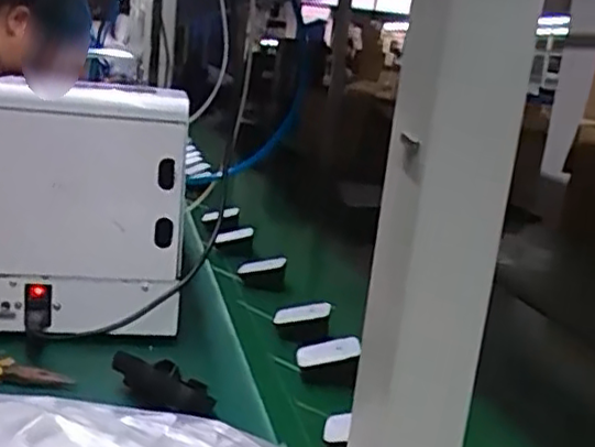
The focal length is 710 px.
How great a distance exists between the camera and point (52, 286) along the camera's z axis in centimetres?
78.1

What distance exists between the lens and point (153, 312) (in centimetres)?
80.1

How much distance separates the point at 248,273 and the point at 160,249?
31.3 cm

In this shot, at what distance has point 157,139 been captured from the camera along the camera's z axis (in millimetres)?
771

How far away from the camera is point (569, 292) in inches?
66.33

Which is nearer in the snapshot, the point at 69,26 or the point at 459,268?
the point at 459,268

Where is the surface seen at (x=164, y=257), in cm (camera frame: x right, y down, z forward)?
(-15.1, 3.8, 80.7)

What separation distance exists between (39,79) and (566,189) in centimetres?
203.2

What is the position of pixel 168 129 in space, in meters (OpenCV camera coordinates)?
(-0.137, -0.100, 0.761)

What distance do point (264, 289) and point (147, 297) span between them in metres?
0.312

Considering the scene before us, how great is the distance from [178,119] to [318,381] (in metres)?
0.319

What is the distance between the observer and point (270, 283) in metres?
1.080

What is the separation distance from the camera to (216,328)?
900 mm

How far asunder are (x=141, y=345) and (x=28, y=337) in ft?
0.399

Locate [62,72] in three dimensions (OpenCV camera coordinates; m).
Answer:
(-0.471, -0.303, 1.423)

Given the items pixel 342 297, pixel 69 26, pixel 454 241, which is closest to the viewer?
pixel 454 241

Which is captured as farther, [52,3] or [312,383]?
[52,3]

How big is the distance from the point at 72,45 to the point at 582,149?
151.2 centimetres

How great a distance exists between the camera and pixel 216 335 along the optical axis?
87.9cm

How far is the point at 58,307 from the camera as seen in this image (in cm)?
78.6

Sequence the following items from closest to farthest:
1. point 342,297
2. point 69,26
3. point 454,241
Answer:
point 454,241
point 69,26
point 342,297

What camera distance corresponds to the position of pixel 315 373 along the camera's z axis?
772 millimetres

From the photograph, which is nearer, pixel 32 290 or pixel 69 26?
pixel 32 290
